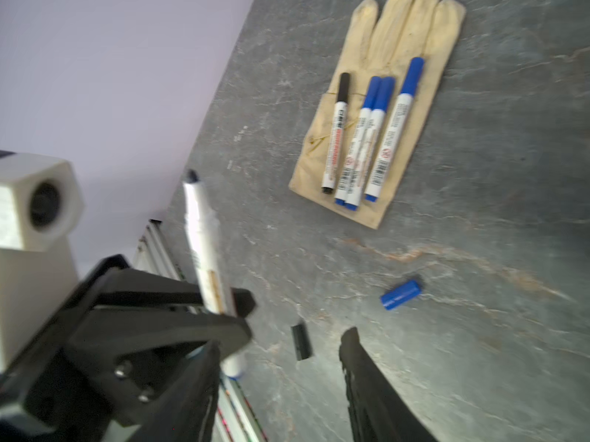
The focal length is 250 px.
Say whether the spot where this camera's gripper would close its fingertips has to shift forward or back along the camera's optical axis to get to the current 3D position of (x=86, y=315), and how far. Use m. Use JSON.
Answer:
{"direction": "forward", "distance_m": 0.025}

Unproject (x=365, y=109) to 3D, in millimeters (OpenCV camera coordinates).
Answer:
(76, -115, 273)

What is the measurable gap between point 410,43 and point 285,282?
0.951 feet

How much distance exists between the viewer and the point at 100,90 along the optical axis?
1.463ft

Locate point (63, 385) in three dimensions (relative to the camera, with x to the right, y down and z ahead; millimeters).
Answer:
(-103, 68, 106)

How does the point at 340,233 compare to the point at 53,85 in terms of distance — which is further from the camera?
the point at 53,85

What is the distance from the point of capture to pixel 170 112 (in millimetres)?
536

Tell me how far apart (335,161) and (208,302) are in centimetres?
21.6

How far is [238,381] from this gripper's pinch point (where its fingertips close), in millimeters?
310

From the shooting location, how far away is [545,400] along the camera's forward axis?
0.178m

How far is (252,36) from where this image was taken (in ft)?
1.564

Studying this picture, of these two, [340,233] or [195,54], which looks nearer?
[340,233]

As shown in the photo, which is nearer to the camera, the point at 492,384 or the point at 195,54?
the point at 492,384

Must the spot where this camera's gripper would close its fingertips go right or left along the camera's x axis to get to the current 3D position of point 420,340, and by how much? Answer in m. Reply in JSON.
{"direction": "right", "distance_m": 0.115}

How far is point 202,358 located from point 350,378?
2.06 inches

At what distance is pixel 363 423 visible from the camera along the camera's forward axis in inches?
3.15

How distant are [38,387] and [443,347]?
25.8cm

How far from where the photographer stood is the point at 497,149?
0.701 feet

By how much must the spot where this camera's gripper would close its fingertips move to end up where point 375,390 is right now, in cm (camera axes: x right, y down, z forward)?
(2.8, -0.4, -2.5)

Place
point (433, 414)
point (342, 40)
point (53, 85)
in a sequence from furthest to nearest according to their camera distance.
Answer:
point (53, 85), point (342, 40), point (433, 414)

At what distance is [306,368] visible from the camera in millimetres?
289

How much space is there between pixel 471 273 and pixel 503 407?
8.8 centimetres

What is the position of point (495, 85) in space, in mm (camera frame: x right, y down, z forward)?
(173, -111, 222)

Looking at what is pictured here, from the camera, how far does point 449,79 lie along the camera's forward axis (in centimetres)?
24.4

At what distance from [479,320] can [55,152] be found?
2.225ft

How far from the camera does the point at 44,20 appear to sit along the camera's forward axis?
0.365 meters

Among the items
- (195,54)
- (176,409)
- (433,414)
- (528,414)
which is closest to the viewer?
(176,409)
